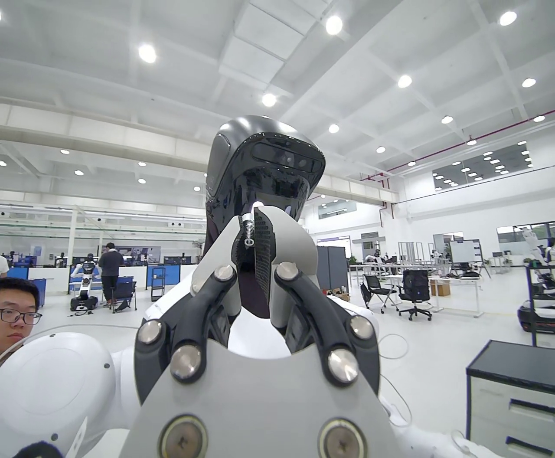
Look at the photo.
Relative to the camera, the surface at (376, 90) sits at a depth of 3.81 m.
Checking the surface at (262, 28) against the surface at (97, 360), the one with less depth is the surface at (97, 360).
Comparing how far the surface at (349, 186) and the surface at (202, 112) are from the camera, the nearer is the surface at (202, 112).
